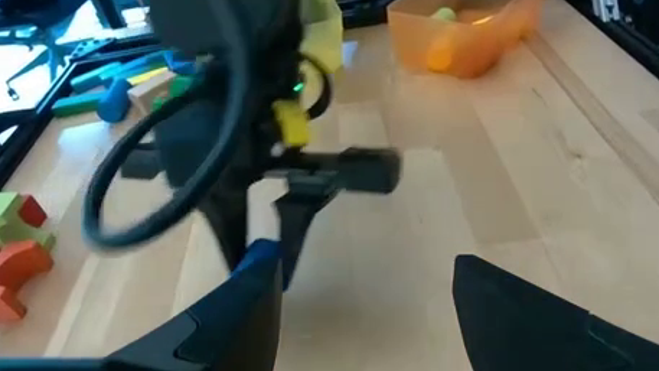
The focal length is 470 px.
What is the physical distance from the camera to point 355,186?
0.27 m

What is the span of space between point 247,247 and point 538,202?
23.2 cm

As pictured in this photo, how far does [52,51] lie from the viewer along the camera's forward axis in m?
2.72

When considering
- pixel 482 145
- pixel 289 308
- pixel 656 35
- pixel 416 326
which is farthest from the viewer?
pixel 656 35

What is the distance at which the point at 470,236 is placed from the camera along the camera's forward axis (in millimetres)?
360

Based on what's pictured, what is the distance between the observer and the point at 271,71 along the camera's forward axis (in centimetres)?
24.6

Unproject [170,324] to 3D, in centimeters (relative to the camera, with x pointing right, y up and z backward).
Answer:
(-2.4, -2.1, -7.0)

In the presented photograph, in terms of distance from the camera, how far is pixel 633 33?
546mm

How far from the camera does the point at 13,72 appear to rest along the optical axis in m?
2.81

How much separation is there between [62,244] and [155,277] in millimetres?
116

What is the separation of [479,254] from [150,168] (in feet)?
0.78

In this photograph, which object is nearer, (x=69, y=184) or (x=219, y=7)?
(x=219, y=7)

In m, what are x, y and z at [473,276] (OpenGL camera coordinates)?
(0.029, -0.018, -0.094)

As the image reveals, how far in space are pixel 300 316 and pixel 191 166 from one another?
14.9 centimetres

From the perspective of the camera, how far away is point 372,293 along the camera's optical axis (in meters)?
0.33

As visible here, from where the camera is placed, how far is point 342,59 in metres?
0.59

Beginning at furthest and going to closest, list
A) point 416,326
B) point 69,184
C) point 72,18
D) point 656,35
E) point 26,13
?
point 72,18
point 26,13
point 656,35
point 69,184
point 416,326

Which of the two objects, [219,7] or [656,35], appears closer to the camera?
[219,7]

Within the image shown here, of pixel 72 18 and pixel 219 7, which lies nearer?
pixel 219 7

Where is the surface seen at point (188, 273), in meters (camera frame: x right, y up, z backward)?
(-0.115, -0.071, -0.373)

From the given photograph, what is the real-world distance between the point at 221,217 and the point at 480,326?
0.23 meters

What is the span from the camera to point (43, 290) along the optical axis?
38.0 centimetres

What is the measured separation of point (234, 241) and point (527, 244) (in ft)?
0.70
